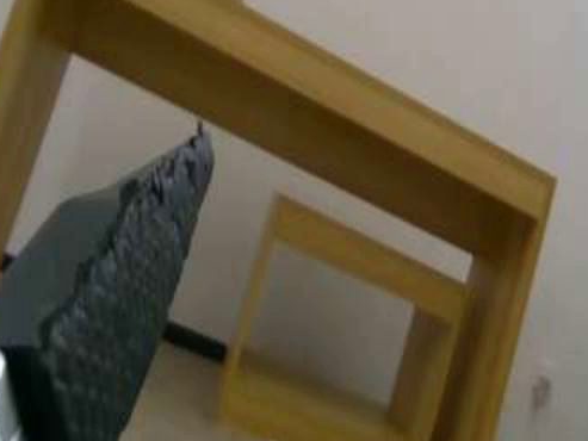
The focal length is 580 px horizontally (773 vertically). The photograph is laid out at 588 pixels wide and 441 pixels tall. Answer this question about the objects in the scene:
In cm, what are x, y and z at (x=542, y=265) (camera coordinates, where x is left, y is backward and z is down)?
(-99.0, -219.2, 14.0)

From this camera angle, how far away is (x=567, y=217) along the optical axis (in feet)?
7.189

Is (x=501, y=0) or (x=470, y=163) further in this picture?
(x=501, y=0)

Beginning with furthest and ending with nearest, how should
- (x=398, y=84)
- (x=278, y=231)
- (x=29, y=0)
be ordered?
(x=398, y=84)
(x=278, y=231)
(x=29, y=0)

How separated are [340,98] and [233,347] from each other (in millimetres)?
593

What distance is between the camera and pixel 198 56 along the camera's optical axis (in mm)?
1709

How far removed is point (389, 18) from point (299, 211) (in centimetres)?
80.2

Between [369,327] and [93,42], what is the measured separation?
1143mm

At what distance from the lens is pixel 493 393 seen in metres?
1.529

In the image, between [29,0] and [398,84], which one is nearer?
[29,0]

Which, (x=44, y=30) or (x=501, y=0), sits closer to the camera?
(x=44, y=30)

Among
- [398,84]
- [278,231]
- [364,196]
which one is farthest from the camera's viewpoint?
[398,84]

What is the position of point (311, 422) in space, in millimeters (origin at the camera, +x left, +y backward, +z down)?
(-58, -1641, 413)

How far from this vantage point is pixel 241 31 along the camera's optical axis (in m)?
1.445

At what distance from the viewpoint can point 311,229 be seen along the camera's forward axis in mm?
1616

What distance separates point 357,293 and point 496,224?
22.85 inches

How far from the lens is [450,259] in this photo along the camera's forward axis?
7.122ft

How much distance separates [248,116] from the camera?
177.7cm

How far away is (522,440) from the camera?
220.9 centimetres

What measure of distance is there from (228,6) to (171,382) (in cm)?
80.4

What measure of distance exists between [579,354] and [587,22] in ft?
3.377

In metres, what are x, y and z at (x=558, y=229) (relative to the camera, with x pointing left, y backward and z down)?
(-1.064, -2.188, 0.033)

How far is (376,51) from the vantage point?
2.098m
